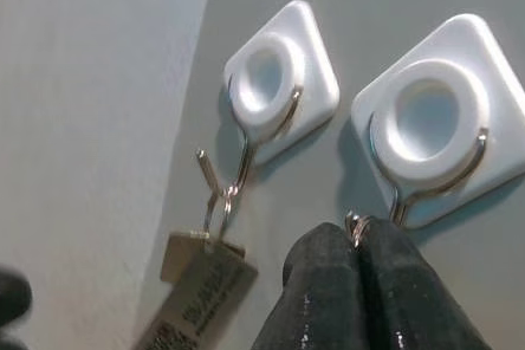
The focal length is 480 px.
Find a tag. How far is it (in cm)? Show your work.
Position in the image: (216, 278)
Endpoints: (170, 293), (219, 323)
Apparent size = sqrt((219 - 170)^2 + (323 - 293)^2) = 57 px
True size ≈ 2.0 cm
Depth = focal length * true size / apparent size = 480 * 2.0 / 57 = 16.8 cm
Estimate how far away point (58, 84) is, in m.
0.284
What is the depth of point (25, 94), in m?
0.317
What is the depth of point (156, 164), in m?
0.210
